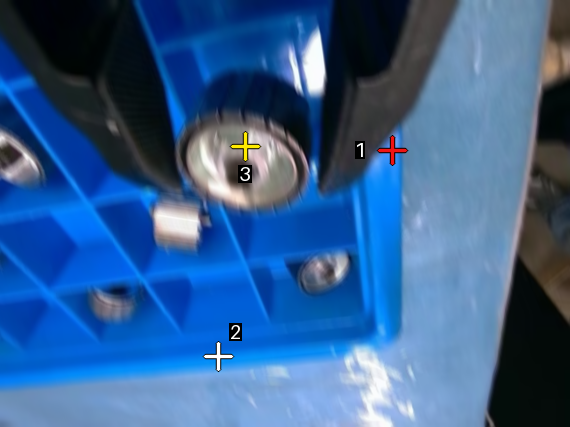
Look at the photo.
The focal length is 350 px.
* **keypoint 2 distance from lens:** 18.9 cm.
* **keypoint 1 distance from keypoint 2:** 14.2 cm.
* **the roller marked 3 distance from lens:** 9.2 cm.
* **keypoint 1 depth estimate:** 11.6 cm.
